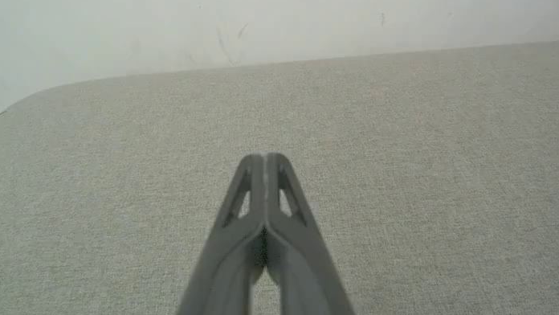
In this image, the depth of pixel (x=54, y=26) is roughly 0.608 metres.
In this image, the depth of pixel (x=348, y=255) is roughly 0.254 metres.
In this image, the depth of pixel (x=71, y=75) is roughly 0.671 metres.
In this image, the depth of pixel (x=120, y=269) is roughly 0.267 metres.
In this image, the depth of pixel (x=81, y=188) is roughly 0.331 metres.
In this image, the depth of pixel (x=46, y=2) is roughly 0.580 metres.
